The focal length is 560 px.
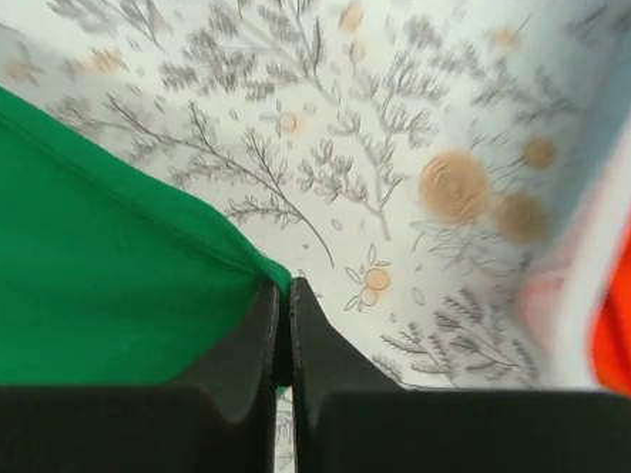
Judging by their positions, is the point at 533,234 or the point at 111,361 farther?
the point at 533,234

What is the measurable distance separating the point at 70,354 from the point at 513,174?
24.5 centimetres

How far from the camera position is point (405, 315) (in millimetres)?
296

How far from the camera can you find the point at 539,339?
0.857 ft

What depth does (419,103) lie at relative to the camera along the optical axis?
0.303 meters

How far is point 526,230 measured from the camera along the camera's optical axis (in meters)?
0.312

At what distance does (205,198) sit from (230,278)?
12.2 centimetres

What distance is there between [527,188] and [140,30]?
223mm

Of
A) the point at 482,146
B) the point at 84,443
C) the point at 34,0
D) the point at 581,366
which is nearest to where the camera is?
the point at 84,443

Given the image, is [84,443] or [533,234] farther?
[533,234]

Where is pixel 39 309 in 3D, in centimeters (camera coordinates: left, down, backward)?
(8.2, 2.2, -16.2)

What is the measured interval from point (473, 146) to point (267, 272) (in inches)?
7.59

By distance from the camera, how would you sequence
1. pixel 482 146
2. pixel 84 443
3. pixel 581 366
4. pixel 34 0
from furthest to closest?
1. pixel 482 146
2. pixel 34 0
3. pixel 581 366
4. pixel 84 443

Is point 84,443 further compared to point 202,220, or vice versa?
point 202,220

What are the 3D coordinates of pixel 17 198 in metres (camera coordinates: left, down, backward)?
(0.086, -0.011, -0.158)

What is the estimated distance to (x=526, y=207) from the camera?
313 mm

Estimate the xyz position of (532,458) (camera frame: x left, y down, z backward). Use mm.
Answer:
(-12, 12, -32)

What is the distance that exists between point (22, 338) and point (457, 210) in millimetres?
221

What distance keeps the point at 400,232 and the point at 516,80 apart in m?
0.111

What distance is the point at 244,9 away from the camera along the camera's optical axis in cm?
28.6

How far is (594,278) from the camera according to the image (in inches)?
7.92

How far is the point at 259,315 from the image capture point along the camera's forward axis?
114 mm

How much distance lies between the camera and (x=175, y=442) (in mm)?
33
